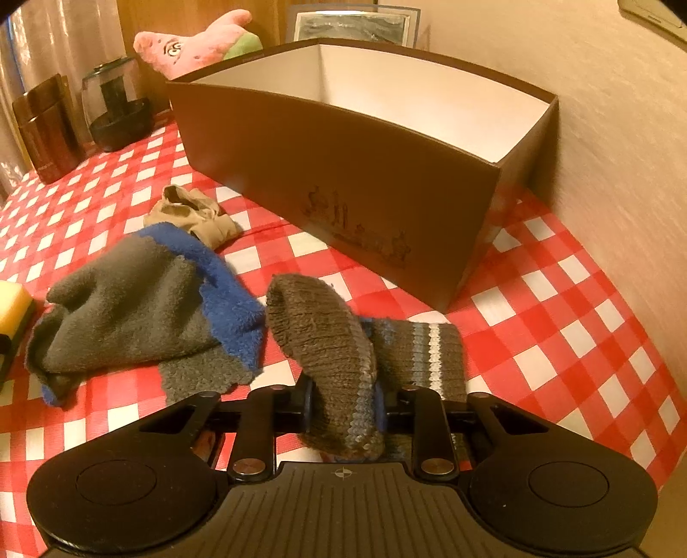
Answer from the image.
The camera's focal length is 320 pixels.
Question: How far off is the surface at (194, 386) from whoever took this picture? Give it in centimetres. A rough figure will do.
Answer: About 18 cm

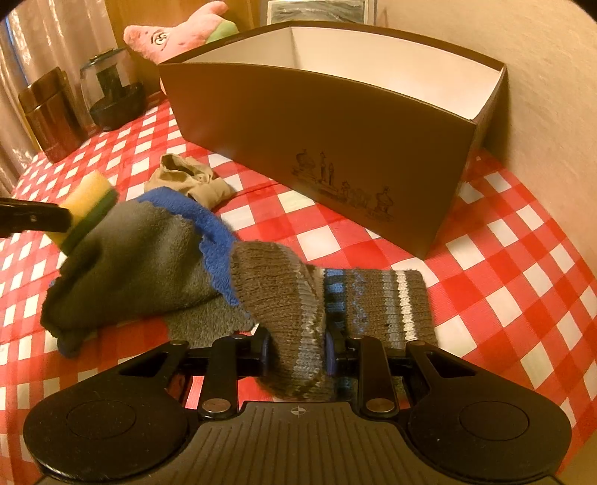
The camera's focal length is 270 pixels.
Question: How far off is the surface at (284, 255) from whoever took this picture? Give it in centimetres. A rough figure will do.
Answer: About 13 cm

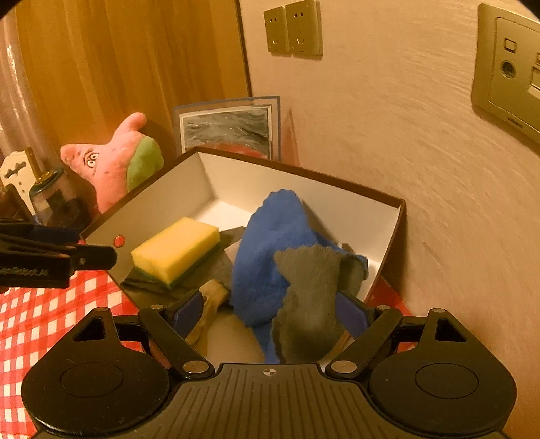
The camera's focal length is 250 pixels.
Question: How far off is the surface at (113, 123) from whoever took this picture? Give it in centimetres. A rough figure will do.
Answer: About 45 cm

